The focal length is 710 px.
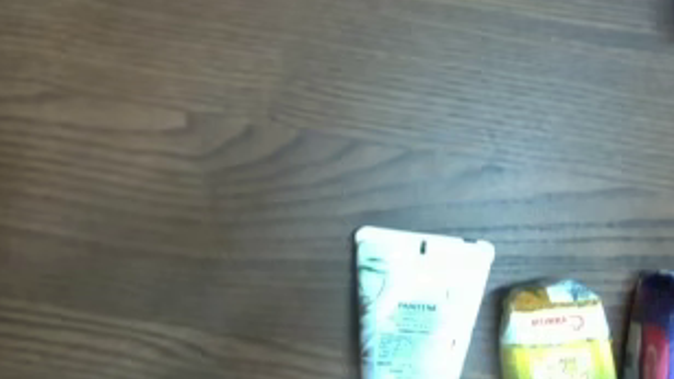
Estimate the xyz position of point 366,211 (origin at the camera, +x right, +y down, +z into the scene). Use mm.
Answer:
(17, 13, 415)

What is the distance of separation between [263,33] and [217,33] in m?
0.027

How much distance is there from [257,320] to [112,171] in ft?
0.398

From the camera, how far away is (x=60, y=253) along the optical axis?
415 mm

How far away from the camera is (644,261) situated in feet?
1.348

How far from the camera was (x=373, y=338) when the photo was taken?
0.376m

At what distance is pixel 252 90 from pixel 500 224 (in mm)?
165

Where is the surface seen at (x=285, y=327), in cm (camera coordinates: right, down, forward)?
(-2.9, 7.9, 41.0)

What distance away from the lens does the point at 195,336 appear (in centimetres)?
41.1

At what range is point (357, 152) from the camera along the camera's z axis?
41.7 centimetres

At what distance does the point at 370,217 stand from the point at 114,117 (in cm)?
16.2

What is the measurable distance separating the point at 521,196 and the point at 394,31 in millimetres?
123

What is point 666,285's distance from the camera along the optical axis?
376mm

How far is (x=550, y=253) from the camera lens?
412 millimetres

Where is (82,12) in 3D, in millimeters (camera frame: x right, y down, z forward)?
(-153, -107, 426)

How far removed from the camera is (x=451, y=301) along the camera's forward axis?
1.253 feet

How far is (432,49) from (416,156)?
0.065m

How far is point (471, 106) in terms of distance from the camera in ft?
1.374
